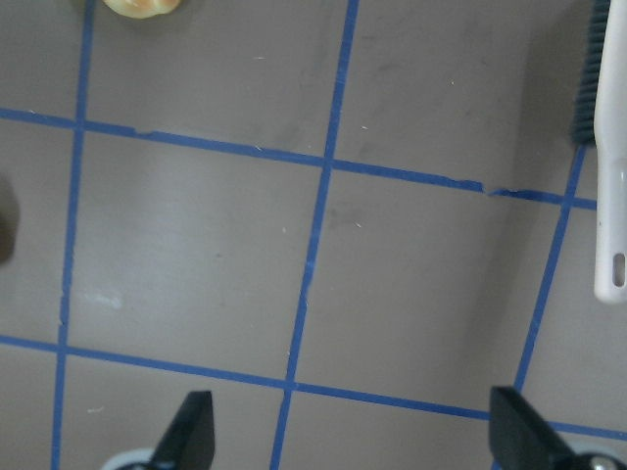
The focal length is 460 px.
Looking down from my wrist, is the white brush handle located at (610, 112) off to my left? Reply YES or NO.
NO
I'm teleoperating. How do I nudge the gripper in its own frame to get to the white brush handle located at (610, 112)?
right 9.0 inches / up 5.4 inches / forward 9.1 inches
